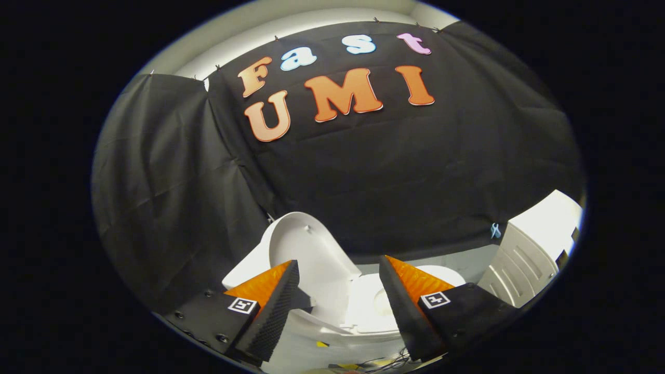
Q: What's the z-distance of point (x=271, y=175) from the camera? Use cm. Number only.
A: 108.1
Q: Which of these two is further from the camera: point (x=440, y=154), point (x=369, y=240)?
A: point (x=369, y=240)
Q: What's the straight distance from point (x=350, y=241) over to point (x=391, y=232)? Use cm. Number only.
A: 29.5
Q: Can you tell how far point (x=262, y=75) is from the camera? Use cm. Number only.
A: 81.4
